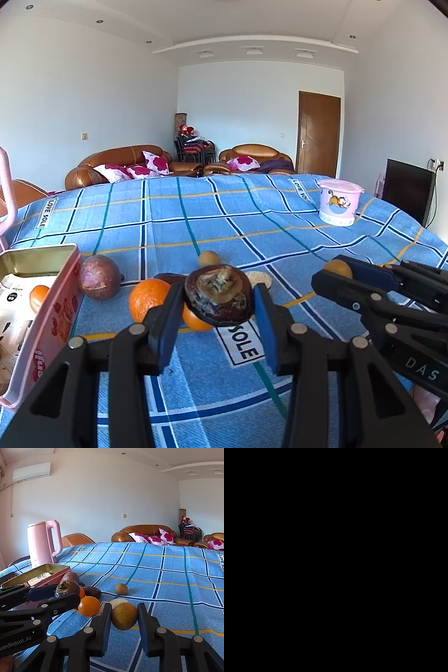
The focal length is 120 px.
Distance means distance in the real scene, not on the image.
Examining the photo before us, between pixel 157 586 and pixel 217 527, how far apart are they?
13.606 feet

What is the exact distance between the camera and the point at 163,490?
129.11 inches

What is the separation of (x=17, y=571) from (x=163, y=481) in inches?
171.63

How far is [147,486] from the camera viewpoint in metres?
2.982

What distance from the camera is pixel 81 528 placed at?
8.088 ft

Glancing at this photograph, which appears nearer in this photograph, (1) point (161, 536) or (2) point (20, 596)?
(2) point (20, 596)

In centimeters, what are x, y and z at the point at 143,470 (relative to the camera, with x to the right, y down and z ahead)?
(81.1, -263.1, 280.3)

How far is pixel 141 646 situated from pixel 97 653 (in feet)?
0.324

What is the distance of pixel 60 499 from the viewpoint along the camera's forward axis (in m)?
2.125

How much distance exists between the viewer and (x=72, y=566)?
47.5cm

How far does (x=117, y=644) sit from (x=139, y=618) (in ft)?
0.250

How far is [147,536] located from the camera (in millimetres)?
2596

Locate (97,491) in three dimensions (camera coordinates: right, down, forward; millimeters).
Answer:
(-356, -1533, 2422)

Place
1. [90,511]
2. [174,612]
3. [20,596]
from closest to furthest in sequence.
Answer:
[20,596], [174,612], [90,511]

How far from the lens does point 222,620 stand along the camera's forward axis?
12.3cm

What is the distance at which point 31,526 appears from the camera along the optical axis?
463mm

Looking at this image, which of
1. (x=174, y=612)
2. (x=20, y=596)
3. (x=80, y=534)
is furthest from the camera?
(x=80, y=534)

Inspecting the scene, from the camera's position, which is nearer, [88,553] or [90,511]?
[88,553]

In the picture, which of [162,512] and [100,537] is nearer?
[100,537]

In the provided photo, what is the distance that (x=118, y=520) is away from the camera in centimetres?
282.2

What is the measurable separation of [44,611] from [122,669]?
0.107 meters

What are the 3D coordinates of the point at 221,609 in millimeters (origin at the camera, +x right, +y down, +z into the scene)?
(213, 89, 152)

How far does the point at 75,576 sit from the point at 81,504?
2.447 m
